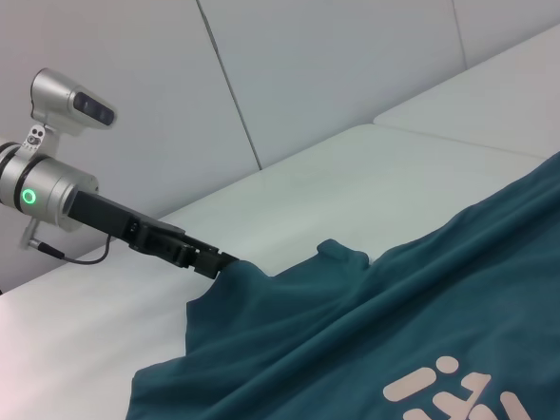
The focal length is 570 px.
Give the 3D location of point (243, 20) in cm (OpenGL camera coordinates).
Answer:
(-4.9, 25.9, -78.9)

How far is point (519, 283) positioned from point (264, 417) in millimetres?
201

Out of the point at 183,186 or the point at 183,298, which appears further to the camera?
the point at 183,186

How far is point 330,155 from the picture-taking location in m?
0.808

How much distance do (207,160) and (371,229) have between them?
34.0 cm

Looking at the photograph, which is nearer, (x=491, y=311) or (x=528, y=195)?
(x=491, y=311)

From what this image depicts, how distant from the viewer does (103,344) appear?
55.4cm

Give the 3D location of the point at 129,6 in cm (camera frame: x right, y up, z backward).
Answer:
(-18.9, 25.7, -72.9)

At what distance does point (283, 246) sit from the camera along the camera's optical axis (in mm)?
606

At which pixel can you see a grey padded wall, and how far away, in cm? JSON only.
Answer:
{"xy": [348, 64], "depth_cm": 86.5}

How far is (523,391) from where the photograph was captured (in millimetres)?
325

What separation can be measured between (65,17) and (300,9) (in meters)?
0.313

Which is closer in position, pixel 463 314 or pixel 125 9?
pixel 463 314

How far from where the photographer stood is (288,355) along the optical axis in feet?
1.353

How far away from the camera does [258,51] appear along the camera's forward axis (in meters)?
0.810

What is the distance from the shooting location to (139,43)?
0.748 meters

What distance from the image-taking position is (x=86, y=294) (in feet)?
2.217

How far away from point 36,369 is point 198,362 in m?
0.201
